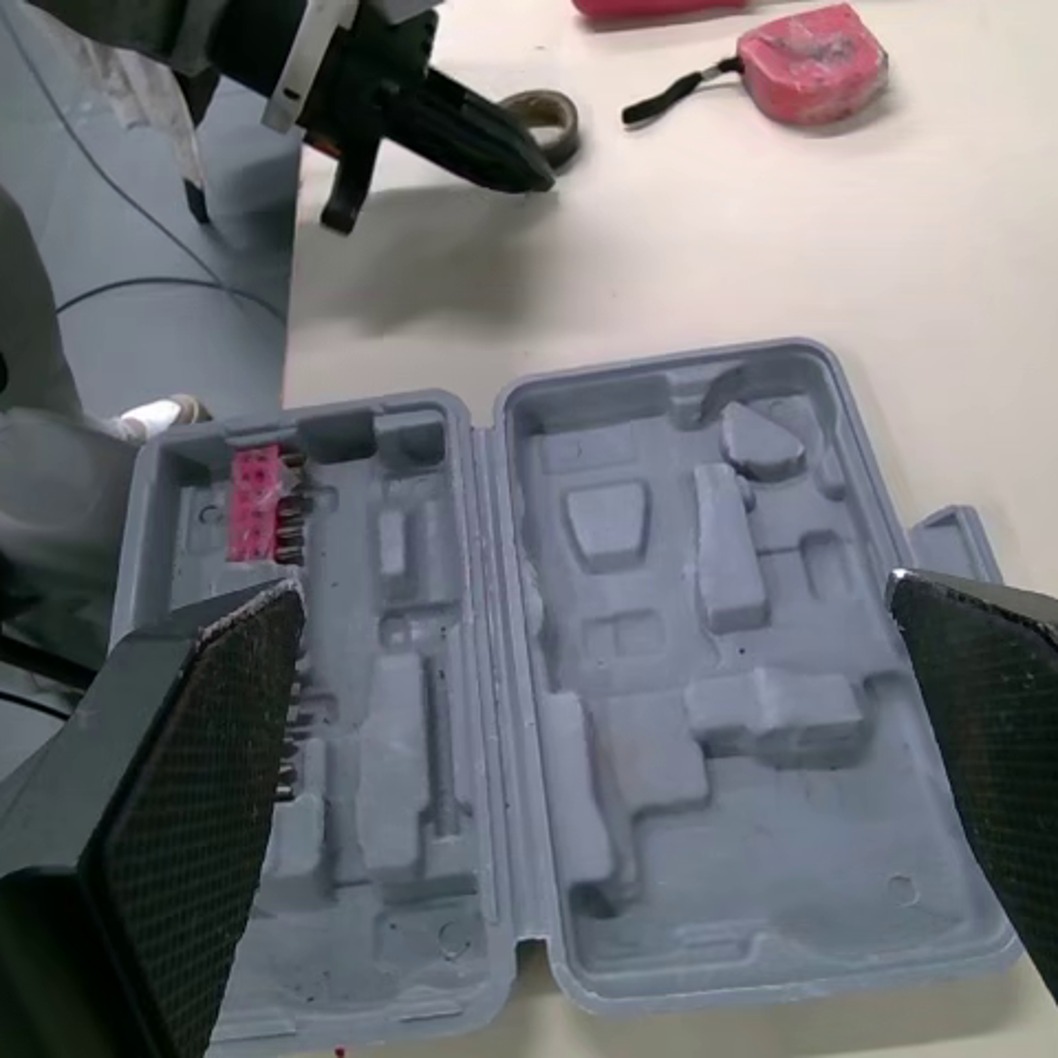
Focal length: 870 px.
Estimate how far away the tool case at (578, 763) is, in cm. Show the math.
Physical size: about 19.4 cm
Edges: (524, 379), (614, 1011)
Size in the image = sqrt((614 - 524)^2 + (1011 - 379)^2) = 638 px
Distance = focal length * physical size / size in the image = 870 * 19.4 / 638 = 26.5 cm
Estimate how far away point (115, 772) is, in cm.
6.1
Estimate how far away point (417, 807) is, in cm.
24.0
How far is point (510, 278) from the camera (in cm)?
35.7
